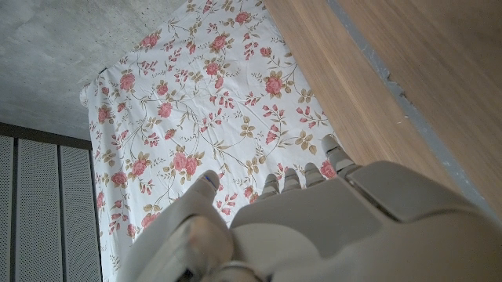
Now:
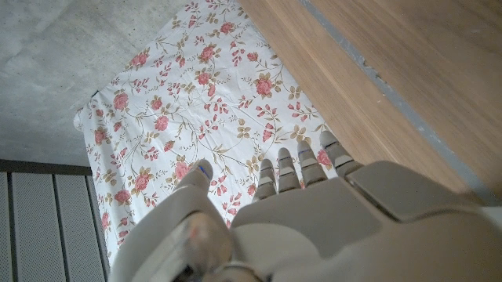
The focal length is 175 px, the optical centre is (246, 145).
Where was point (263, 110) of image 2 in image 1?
[270, 110]
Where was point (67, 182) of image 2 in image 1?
[71, 155]
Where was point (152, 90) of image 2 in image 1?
[159, 74]
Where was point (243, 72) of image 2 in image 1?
[254, 67]
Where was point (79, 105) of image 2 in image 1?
[87, 80]
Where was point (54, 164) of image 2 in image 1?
[60, 135]
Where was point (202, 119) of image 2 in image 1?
[206, 111]
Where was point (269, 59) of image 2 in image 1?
[283, 56]
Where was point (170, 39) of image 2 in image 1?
[183, 23]
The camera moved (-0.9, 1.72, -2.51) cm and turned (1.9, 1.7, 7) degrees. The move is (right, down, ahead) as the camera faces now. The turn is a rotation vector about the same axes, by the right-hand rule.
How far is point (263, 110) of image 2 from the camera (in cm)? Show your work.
In image 1: (270, 110)
Lens distortion: small
With the camera's turn undone = (270, 110) rotated by (-1.9, -1.7, -7) degrees = (261, 114)
Disparity in y = 114 - 110 = 4 px, too small to triangulate
Depth ~ 57.5 cm
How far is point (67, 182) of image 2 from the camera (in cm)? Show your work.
In image 1: (71, 155)
Lens distortion: small
With the camera's turn undone = (71, 155) rotated by (-1.9, -1.7, -7) degrees = (62, 184)
Disparity in x = 62 - 67 = -5 px, too small to triangulate
Depth ~ 128.8 cm
